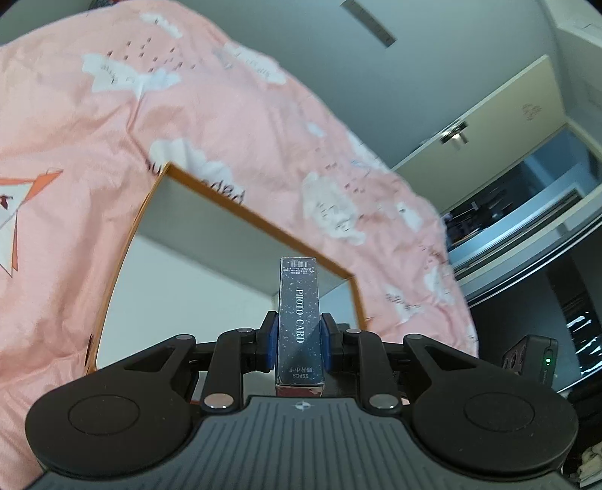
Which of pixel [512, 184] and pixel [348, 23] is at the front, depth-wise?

pixel [348, 23]

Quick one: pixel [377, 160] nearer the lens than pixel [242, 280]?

no

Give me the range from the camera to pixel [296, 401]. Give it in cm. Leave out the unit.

6.4

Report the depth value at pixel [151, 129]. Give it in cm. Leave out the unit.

31.1

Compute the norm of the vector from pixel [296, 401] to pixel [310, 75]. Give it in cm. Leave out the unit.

171.5

